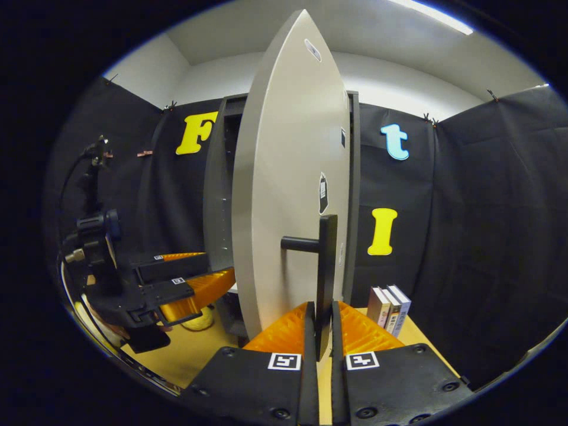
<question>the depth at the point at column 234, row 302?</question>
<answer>0.583 m</answer>
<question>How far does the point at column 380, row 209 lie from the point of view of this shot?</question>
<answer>0.825 m</answer>
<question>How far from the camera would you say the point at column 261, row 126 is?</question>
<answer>0.100 m</answer>
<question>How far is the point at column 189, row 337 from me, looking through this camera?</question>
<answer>0.507 m</answer>
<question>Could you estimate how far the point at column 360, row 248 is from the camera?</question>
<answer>0.851 m</answer>
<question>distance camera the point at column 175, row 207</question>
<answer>0.885 m</answer>
